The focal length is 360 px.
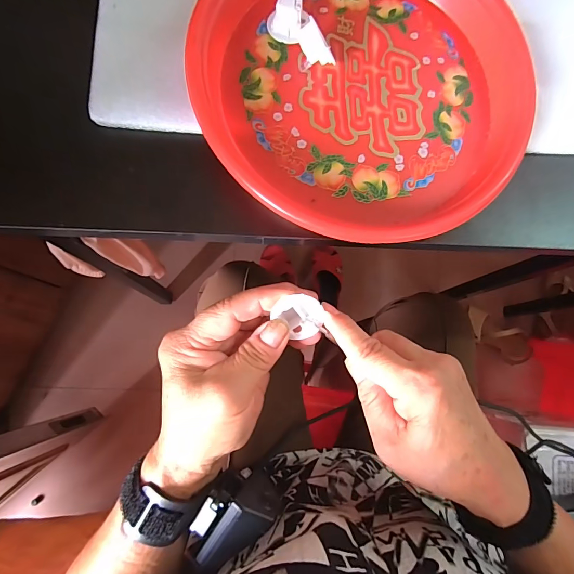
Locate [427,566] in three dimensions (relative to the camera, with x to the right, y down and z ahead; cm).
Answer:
(7.8, 15.3, 18.6)

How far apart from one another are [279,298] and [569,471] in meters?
0.620

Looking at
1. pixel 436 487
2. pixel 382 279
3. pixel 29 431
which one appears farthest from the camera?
pixel 382 279

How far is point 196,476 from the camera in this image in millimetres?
215

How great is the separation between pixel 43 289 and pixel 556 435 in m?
1.030

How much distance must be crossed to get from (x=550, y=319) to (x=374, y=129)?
1.001 m

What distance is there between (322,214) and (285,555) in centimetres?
20.6

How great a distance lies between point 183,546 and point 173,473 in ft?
0.254

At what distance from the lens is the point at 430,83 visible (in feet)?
0.904

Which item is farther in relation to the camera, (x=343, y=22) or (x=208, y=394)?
(x=343, y=22)

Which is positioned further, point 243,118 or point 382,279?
point 382,279

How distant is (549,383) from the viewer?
84.8cm

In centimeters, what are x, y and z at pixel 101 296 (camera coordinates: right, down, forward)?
(-47.0, 2.8, 95.1)

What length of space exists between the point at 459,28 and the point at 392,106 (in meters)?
0.090

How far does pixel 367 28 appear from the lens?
28.1 centimetres

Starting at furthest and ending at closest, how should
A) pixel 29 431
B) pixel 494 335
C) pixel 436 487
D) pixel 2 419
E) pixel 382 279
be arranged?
pixel 382 279 > pixel 494 335 > pixel 2 419 > pixel 29 431 > pixel 436 487

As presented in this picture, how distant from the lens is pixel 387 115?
0.269m

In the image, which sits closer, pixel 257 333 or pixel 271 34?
pixel 257 333

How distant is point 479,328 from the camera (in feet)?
3.170

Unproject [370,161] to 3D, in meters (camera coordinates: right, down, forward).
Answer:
(0.063, -0.091, 0.262)

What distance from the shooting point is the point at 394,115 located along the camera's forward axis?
10.56 inches

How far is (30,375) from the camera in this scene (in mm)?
880

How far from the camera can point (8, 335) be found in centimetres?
80.3
